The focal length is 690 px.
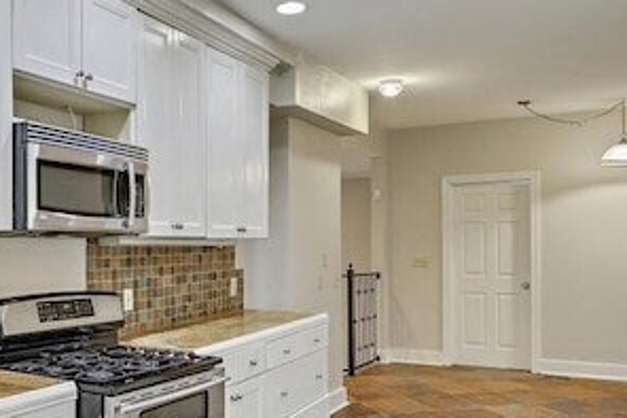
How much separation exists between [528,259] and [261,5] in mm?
4732

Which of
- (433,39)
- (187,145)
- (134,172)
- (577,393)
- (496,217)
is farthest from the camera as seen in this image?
(496,217)

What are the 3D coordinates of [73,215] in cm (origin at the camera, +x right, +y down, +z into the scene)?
(-90, 2, 249)

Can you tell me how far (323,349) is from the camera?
4.20m

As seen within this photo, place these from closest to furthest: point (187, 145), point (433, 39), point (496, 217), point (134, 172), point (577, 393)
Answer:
point (134, 172) < point (187, 145) < point (433, 39) < point (577, 393) < point (496, 217)

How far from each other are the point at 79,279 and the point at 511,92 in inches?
171

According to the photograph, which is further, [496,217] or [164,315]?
[496,217]

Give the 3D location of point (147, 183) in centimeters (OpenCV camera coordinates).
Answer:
(-73, -11, 295)

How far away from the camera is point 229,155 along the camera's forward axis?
3811mm

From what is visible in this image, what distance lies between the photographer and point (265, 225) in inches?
165

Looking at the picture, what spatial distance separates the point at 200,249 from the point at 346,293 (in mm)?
3239

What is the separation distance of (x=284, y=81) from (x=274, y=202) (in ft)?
2.73

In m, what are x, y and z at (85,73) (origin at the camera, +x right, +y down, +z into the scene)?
(-0.91, -0.54, 2.67)

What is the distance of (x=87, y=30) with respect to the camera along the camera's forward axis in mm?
2697

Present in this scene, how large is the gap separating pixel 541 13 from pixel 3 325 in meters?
3.27

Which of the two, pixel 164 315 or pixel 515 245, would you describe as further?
pixel 515 245

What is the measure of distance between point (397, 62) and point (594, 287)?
3507 millimetres

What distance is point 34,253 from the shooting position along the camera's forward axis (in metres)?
2.75

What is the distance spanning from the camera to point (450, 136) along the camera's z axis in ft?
25.5

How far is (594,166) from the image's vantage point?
23.8 ft

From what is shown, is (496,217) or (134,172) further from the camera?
(496,217)

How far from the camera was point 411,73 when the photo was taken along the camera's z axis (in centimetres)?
536

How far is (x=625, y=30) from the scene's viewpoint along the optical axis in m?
4.52
